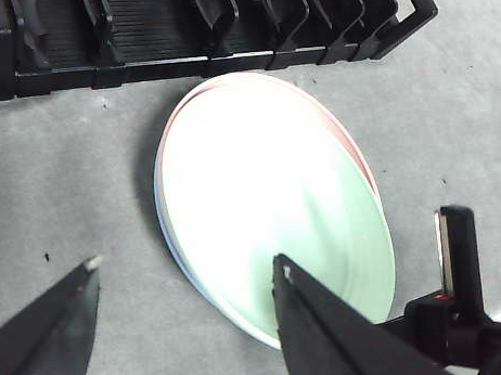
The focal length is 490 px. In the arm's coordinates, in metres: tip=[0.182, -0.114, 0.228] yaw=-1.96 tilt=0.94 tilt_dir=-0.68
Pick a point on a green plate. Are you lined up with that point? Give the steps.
Green plate: at (277, 206)
Going straight down, the gripper lands at: (59, 370)
Gap right in the picture ≈ 0.158 m
Gap up in the picture ≈ 0.128 m
Picture right, in the arm's axes = (cos(yaw), sin(yaw)) = (cos(-1.96), sin(-1.96)) = (-0.379, -0.925)
Picture up, in the arm's axes = (-sin(yaw), cos(yaw)) = (0.925, -0.379)
Move = gap right × picture right + gap up × picture up = 0.158 × (-0.379, -0.925) + 0.128 × (0.925, -0.379) = (0.059, -0.195) m
Target = tip + move = (0.182, -0.114) + (0.059, -0.195) = (0.241, -0.309) m
Distance to move = √(0.059² + (-0.195)²) = 0.204 m
Lined up (within 0.02 m)? 0.204 ≥ 0.02, so no
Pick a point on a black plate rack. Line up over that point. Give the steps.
Black plate rack: at (191, 13)
Going straight down, the gripper lands at: (59, 370)
Gap right in the picture ≈ 0.073 m
Gap up in the picture ≈ 0.287 m
Picture right, in the arm's axes = (cos(yaw), sin(yaw)) = (cos(-1.96), sin(-1.96)) = (-0.379, -0.925)
Picture up, in the arm's axes = (-sin(yaw), cos(yaw)) = (0.925, -0.379)
Move = gap right × picture right + gap up × picture up = 0.073 × (-0.379, -0.925) + 0.287 × (0.925, -0.379) = (0.238, -0.176) m
Target = tip + move = (0.182, -0.114) + (0.238, -0.176) = (0.420, -0.290) m
Distance to move = √(0.238² + (-0.176)²) = 0.296 m
Lined up before the move (within 0.02 m)? 0.296 ≥ 0.02, so no
